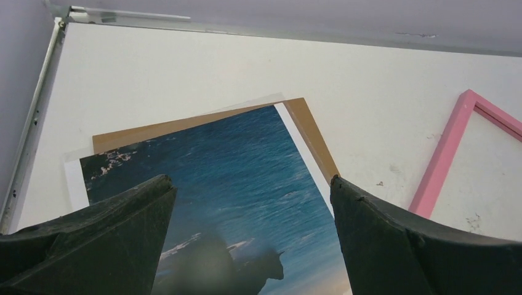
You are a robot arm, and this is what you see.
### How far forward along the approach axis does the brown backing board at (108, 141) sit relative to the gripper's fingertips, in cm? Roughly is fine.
Something like 14 cm.

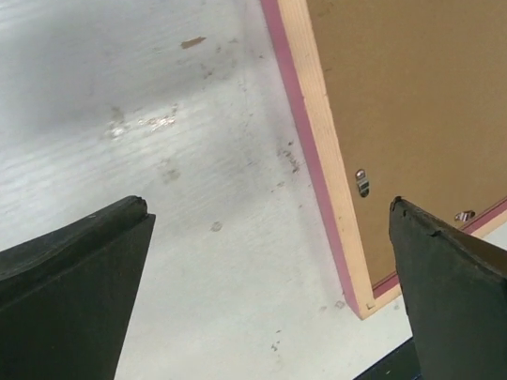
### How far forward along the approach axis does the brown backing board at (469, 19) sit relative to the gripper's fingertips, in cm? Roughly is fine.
Something like 17 cm.

